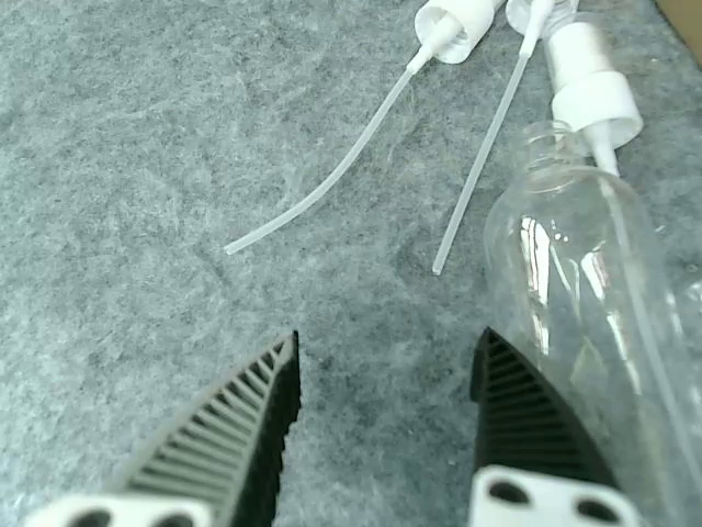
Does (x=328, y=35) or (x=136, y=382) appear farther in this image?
(x=328, y=35)

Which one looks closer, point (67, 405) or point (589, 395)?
point (589, 395)

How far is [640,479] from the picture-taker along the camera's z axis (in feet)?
0.404

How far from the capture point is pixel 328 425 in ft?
0.483

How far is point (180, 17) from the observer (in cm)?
20.6

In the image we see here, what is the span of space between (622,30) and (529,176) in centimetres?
6.7

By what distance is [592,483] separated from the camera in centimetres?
8.7

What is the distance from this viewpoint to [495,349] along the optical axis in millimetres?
125

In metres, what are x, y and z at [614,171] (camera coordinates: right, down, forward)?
(0.081, -0.029, 0.152)

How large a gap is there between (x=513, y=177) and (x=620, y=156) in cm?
3.4

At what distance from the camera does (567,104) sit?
15.7 centimetres

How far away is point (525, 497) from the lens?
8.3 cm

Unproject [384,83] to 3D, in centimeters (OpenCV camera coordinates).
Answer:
(1.3, -6.6, 18.0)

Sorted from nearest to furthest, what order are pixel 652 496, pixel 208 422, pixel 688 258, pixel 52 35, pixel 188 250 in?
pixel 208 422 → pixel 652 496 → pixel 688 258 → pixel 188 250 → pixel 52 35

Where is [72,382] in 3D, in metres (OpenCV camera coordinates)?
(-0.091, 0.039, 0.164)

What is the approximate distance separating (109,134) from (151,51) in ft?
0.130

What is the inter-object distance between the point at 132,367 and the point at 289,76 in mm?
118

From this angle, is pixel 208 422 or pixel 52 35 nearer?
pixel 208 422

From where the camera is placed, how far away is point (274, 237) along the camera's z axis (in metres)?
0.169

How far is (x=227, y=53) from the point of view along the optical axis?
196 mm

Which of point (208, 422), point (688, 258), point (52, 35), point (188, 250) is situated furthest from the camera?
point (52, 35)

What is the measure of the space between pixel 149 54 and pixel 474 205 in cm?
14.5

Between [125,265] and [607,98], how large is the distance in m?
0.166
